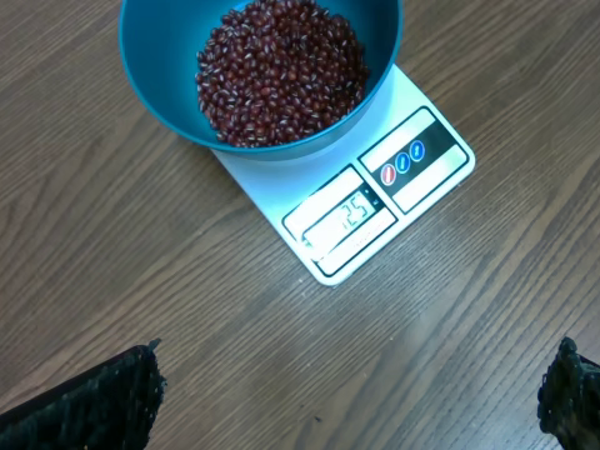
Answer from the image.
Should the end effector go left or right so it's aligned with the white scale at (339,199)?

left

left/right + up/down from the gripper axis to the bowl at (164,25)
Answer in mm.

128 left; 74 up

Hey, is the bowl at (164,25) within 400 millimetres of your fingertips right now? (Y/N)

Y

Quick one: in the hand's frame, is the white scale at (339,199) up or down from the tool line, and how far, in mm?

42 down

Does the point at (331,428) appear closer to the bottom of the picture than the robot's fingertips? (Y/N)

Y

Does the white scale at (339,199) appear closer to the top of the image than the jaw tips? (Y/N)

Y

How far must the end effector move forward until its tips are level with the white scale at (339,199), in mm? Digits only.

207

